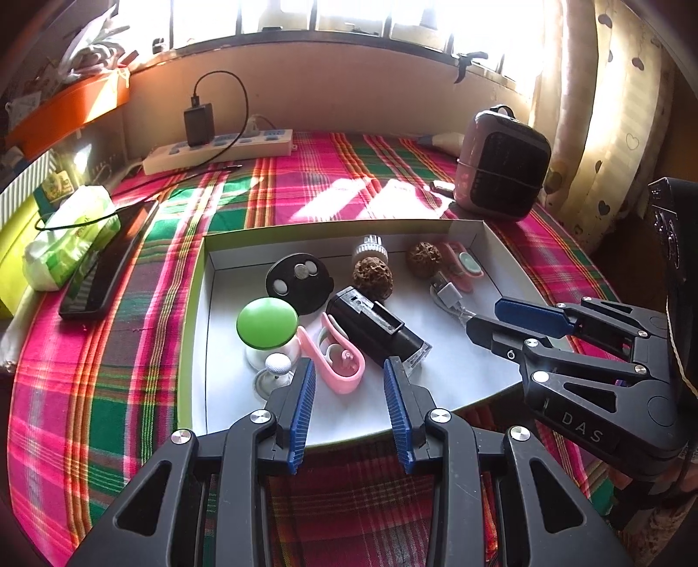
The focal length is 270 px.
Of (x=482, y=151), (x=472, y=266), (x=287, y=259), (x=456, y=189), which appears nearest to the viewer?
(x=287, y=259)

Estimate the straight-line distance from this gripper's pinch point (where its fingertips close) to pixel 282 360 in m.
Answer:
0.033

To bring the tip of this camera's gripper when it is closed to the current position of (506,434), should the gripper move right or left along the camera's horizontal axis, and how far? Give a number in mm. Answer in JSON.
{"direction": "right", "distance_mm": 50}

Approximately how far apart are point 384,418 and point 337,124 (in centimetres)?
52.1

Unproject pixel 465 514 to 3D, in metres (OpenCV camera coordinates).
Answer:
(0.026, 0.048, 0.040)

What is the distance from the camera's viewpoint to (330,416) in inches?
5.44

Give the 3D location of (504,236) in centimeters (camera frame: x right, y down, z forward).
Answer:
(18.9, -7.2, 28.1)

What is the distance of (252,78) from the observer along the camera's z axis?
35.2cm

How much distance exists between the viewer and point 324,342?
0.157 meters

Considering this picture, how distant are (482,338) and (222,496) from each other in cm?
15.0

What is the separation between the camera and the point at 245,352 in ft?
0.509

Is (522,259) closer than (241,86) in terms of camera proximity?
Yes

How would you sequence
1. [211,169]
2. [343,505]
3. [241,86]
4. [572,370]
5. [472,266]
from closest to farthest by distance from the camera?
[572,370] → [343,505] → [472,266] → [211,169] → [241,86]

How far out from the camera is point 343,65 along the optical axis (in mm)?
365

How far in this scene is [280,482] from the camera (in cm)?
11.2

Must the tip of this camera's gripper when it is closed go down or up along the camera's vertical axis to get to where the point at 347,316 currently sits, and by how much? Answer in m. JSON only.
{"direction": "up", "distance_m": 0.023}

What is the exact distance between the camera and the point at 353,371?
0.144m

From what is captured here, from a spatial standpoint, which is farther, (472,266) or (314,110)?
(314,110)

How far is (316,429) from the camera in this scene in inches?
5.20

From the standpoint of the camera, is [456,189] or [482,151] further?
[456,189]

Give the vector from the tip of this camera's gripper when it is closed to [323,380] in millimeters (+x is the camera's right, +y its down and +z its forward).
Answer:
(-15, 14, 20)

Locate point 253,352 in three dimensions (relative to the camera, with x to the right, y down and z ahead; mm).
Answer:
(-56, 33, 150)

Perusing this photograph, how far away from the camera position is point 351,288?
0.174m

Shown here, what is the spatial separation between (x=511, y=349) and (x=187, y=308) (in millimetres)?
175

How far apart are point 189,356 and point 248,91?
1.626 ft

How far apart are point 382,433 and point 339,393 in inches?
1.65

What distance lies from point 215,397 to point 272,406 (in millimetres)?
73
